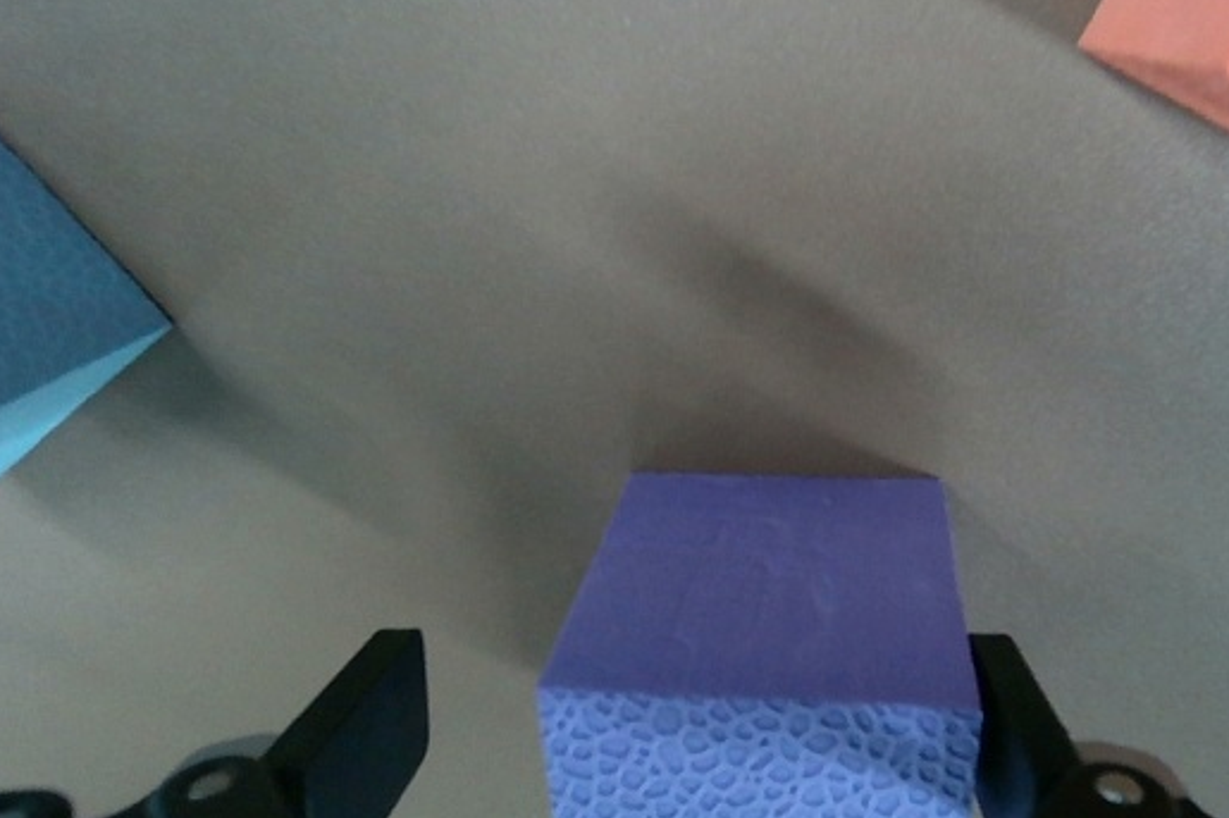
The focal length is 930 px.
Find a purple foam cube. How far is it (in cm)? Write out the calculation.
Pixel: (757, 695)
Edges: (540, 686), (974, 686)
Apparent span = 974 - 540 = 434 px
Physical span ≈ 5.9 cm
Depth = focal length × physical span / apparent span = 930 × 5.9 / 434 = 12.6 cm
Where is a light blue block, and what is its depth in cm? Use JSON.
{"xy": [68, 320], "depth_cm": 16.1}
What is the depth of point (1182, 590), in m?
0.178
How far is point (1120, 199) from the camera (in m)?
0.153
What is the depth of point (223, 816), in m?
0.098
